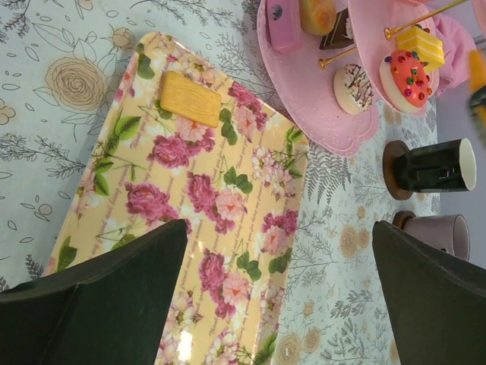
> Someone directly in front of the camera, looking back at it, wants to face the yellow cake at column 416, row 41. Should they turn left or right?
Left
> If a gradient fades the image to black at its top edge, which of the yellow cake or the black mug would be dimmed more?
The yellow cake
